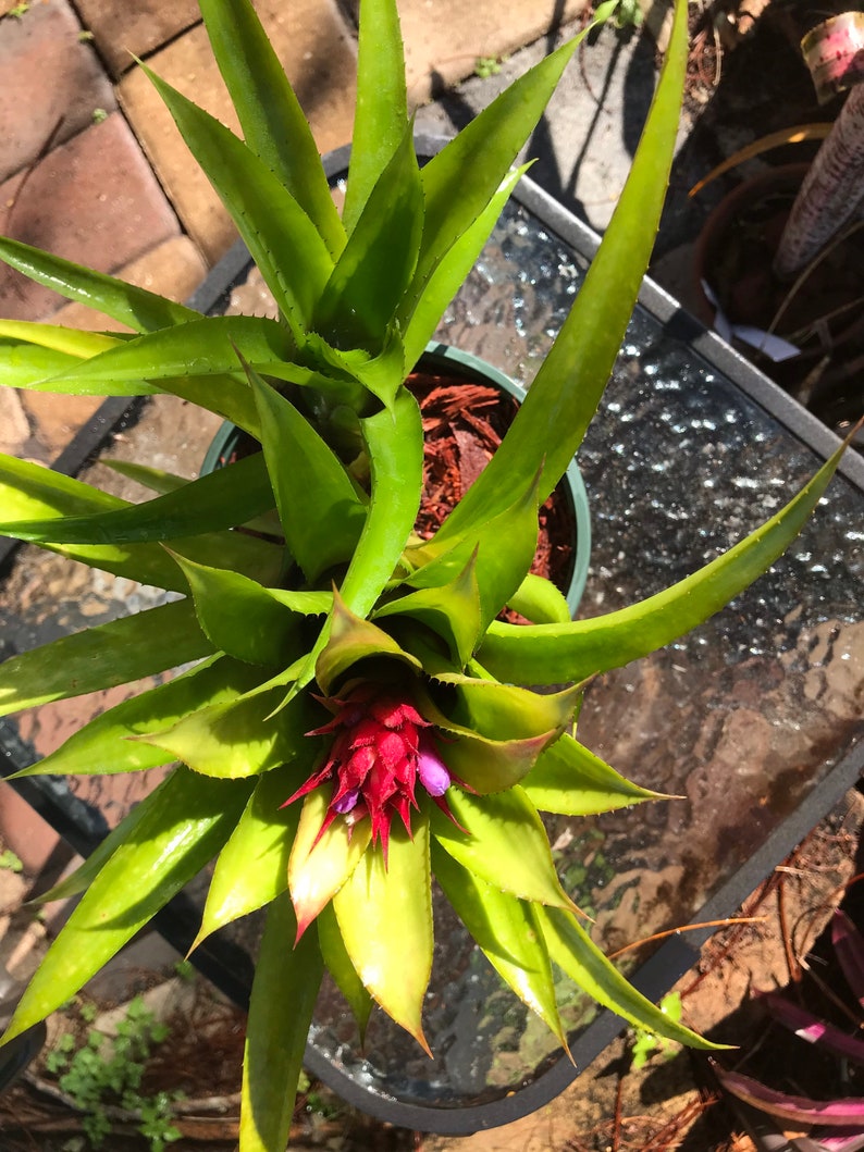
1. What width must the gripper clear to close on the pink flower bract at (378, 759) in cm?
The pink flower bract at (378, 759): about 5.4 cm.
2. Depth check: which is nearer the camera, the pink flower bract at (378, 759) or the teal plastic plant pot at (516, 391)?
The pink flower bract is nearer the lens.
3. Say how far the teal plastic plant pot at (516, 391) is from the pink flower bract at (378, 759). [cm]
About 23.2 cm.
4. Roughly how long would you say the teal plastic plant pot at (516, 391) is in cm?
About 16.8 cm.
